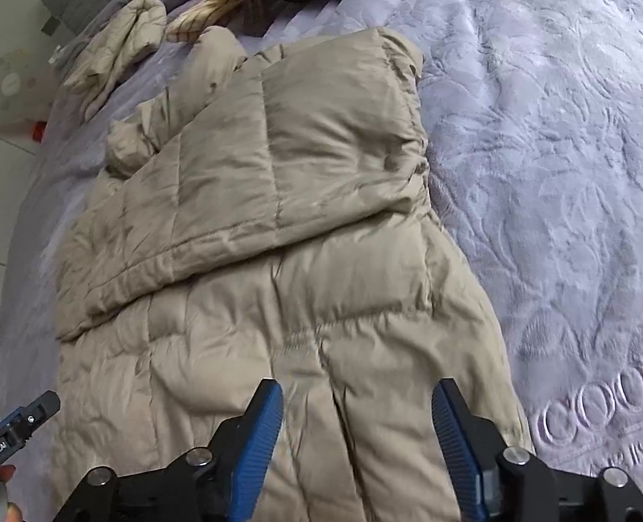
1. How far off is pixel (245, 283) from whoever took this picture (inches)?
9.2 inches
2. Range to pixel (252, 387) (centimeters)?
21.6 centimeters
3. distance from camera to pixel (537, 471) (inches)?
2.3 inches
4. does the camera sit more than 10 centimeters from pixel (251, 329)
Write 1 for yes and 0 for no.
1
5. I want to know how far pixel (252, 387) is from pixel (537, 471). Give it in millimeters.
187 millimeters
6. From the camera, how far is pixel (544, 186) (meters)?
0.185 meters
